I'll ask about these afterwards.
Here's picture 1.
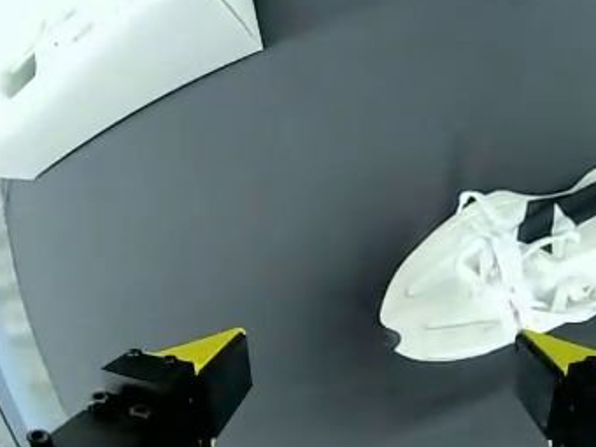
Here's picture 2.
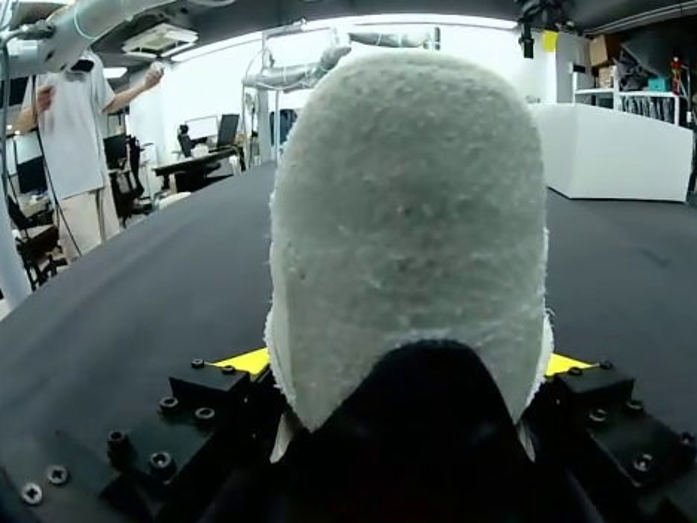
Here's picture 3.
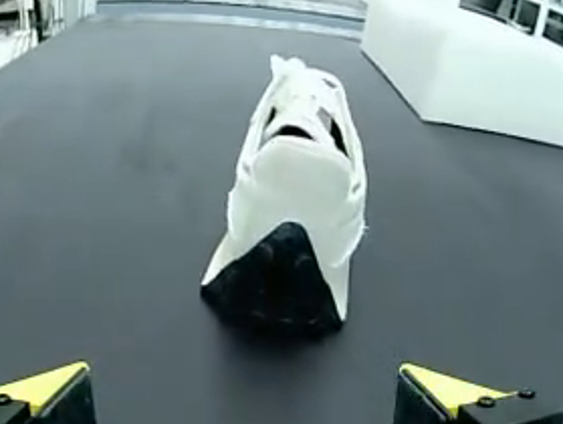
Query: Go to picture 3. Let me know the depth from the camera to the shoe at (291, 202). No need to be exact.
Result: about 209 mm
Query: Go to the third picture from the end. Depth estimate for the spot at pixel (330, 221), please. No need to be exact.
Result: about 307 mm
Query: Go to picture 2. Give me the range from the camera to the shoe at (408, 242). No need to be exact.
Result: about 61 mm
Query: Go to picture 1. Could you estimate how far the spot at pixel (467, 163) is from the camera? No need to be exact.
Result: about 274 mm
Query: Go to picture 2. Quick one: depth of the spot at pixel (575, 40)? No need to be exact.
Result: about 2958 mm
